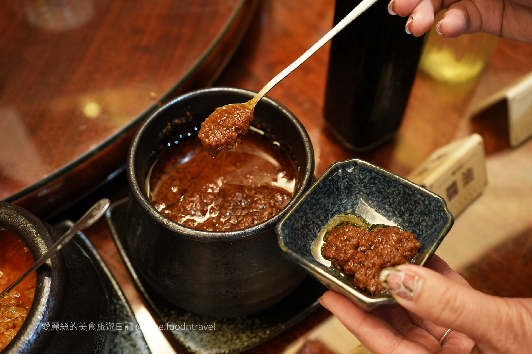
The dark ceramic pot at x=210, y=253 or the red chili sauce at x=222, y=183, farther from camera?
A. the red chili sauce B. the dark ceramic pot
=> A
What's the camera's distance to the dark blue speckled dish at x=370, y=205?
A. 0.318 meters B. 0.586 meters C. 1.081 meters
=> A
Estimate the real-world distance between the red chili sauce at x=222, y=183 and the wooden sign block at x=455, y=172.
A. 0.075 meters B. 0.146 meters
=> B
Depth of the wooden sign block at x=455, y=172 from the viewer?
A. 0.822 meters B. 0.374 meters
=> B
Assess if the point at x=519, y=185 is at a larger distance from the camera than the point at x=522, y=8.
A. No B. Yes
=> B
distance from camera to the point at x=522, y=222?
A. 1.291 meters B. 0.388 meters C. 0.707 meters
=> B
